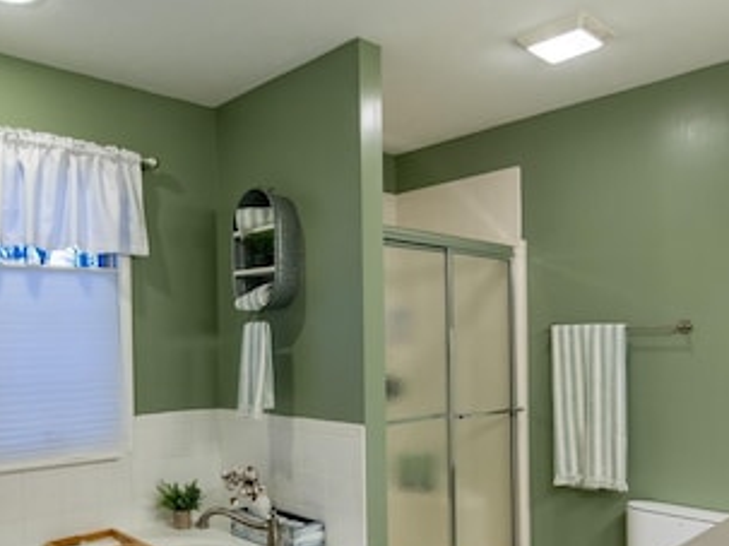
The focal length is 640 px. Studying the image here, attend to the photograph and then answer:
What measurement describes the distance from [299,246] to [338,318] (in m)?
0.39

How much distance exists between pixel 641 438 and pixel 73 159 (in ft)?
9.37

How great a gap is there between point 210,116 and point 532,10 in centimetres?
160

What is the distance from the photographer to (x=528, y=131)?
3.64 meters

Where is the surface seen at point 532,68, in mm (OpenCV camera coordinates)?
(707, -858, 3024)

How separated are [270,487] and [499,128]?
2.29 metres

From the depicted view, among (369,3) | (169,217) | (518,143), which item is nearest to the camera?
(369,3)

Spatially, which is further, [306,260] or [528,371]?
[528,371]

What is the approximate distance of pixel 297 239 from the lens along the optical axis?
2.80 metres

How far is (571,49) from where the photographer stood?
2721 mm

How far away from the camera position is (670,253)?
3109 millimetres

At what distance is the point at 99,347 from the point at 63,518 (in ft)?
2.47

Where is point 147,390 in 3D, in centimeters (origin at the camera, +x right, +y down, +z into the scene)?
(-103, 56, 290)

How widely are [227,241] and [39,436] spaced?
1.27 m

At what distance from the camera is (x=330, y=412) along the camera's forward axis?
8.60 ft

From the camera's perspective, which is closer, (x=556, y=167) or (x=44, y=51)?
(x=44, y=51)

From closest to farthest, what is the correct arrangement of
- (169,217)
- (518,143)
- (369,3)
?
(369,3) → (169,217) → (518,143)

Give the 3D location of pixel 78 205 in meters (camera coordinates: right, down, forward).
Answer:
(-1.23, -0.28, 2.70)

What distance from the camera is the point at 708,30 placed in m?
2.74

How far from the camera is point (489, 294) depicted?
347cm

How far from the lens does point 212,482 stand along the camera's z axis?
10.0ft

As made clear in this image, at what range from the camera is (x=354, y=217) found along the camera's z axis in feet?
8.57

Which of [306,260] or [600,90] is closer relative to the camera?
[306,260]
